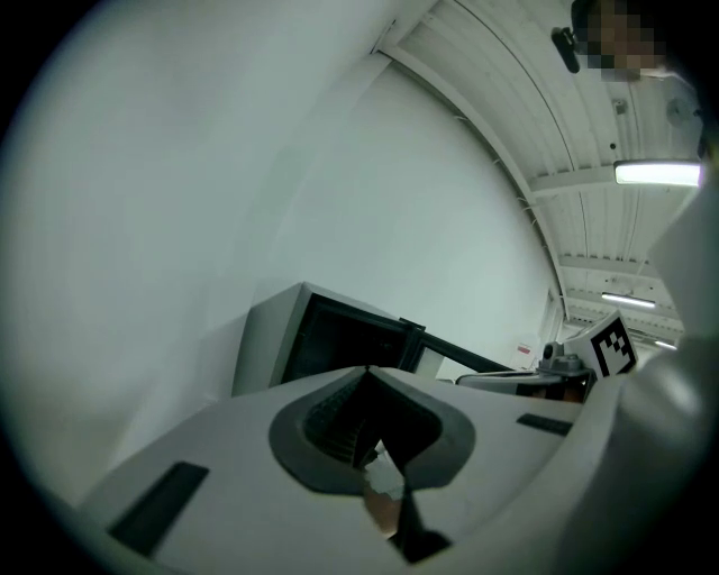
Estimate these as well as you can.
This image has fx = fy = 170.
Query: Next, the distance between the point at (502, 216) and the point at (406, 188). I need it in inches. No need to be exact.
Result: roughly 48 in
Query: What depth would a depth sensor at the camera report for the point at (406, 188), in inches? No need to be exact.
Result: roughly 34 in
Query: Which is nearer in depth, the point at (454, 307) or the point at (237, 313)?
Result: the point at (237, 313)
